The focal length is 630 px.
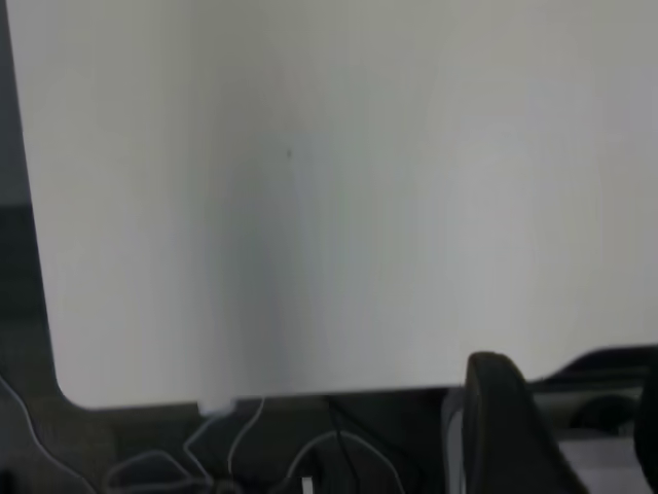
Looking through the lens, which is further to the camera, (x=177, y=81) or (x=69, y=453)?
(x=69, y=453)

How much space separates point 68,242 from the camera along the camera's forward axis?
53.0cm

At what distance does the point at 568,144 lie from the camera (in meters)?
0.496

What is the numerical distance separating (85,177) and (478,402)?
48.3cm

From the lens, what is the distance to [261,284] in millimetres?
524

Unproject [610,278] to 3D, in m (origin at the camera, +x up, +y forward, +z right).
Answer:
(-0.019, 0.504, 0.218)

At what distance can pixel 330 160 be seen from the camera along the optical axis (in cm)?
50.9

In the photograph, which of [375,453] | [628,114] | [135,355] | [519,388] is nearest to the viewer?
[519,388]

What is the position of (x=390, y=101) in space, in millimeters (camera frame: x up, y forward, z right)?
(122, 501, 43)

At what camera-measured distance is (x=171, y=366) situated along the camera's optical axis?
1.761 feet

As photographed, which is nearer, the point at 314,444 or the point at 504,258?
the point at 504,258

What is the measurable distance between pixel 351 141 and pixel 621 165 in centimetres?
21.1

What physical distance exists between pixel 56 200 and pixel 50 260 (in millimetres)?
51

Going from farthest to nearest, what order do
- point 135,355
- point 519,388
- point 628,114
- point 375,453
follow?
point 375,453 → point 135,355 → point 628,114 → point 519,388

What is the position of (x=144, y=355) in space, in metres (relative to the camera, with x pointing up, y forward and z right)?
(-0.086, 0.537, -0.162)

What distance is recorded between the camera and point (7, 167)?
88.1cm

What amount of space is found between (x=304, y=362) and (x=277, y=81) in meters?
0.232

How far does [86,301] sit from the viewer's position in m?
0.535

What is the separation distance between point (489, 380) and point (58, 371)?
0.510 meters

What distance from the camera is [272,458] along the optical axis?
1411mm

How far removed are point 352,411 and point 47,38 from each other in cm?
104.9

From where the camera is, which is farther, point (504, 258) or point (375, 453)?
point (375, 453)

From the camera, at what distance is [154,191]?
521 mm
